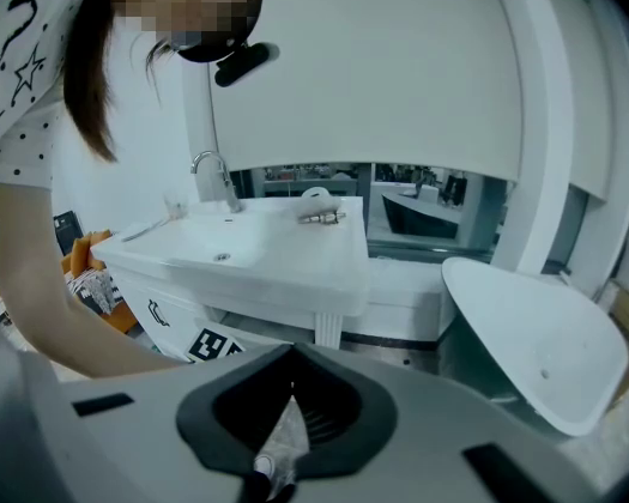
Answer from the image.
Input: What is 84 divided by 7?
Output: 84 divided by 7 is 12.
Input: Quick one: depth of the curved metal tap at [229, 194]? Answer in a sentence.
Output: The camera depth at the curved metal tap at [229, 194] is 63.5 cm.
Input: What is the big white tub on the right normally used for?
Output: Taking a bath
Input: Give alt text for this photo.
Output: A fisheye view of a white bathroom area seen from above a gripper, with a person standing at the left.
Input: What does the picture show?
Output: A wide-angle view over a grey and black gripper shows a white sink on a cabinet, a freestanding bathtub, pale blinds and part of a person.
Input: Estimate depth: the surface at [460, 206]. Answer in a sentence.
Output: In camera coordinates, the surface at [460, 206] has a depth of 119.0 cm.
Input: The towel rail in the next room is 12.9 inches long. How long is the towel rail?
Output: The towel rail is 12.9 inches long.
